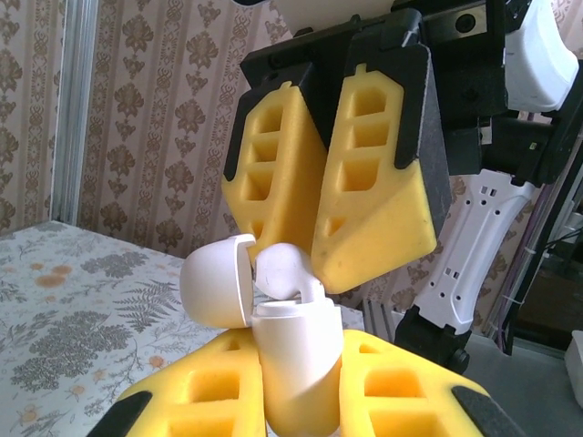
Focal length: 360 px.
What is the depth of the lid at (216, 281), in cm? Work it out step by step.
Actual size ≈ 2.0 cm
Edge pixels: (214, 327), (218, 241)
Size in the image = √((218 − 214)² + (327 − 241)²) = 86 px
Distance = focal length × actual size / size in the image = 360 × 2.0 / 86 = 8.4 cm
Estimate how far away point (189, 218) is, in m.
0.810
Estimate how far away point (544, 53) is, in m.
0.304
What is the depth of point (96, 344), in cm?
46.0
